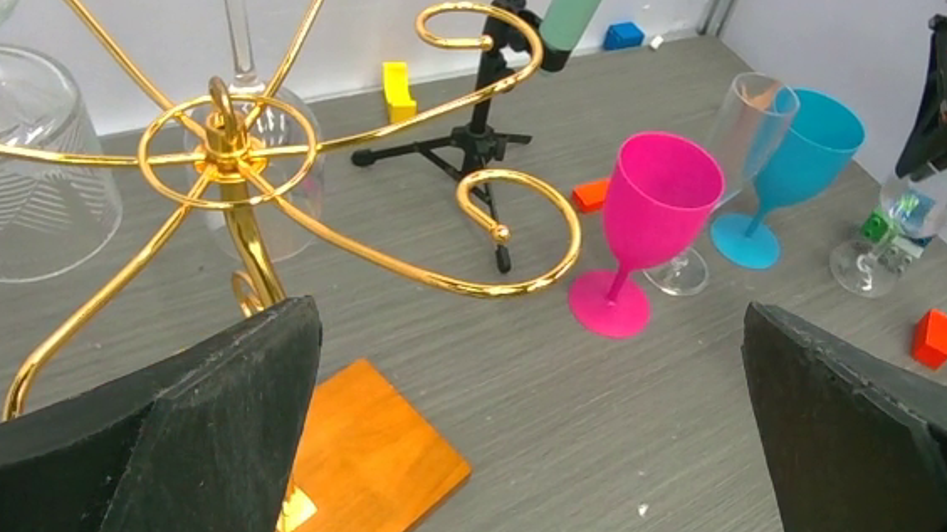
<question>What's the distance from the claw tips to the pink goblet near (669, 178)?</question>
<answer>0.444 m.</answer>
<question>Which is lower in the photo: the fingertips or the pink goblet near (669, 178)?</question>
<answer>The fingertips.</answer>
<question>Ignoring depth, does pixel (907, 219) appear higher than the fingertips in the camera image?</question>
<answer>Yes.</answer>
